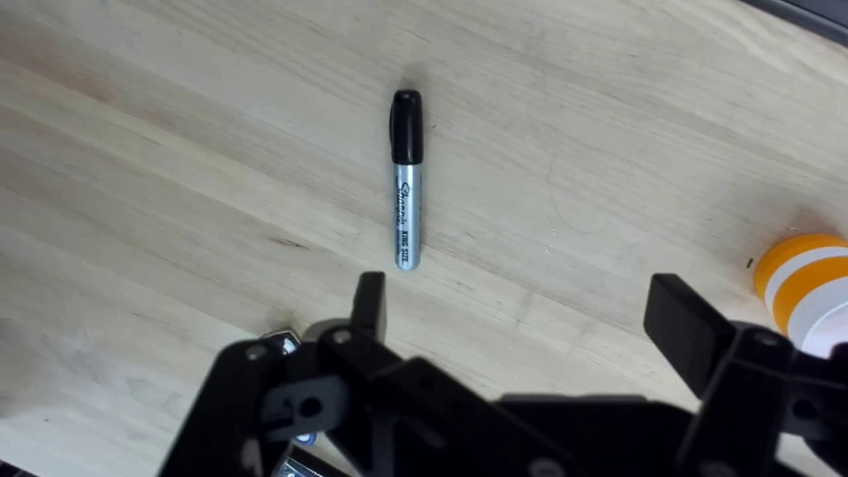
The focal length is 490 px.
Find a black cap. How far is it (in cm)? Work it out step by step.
Pixel: (407, 110)
Endpoints: (405, 89), (406, 164)
Size in the image = √((406 - 405)² + (164 - 89)²) = 75 px
Physical size ≈ 5.1 cm
Depth = focal length × physical size / size in the image = 490 × 5.1 / 75 = 33.3 cm
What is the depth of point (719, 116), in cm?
31.6
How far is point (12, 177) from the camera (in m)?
0.453
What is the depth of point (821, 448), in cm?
11.5
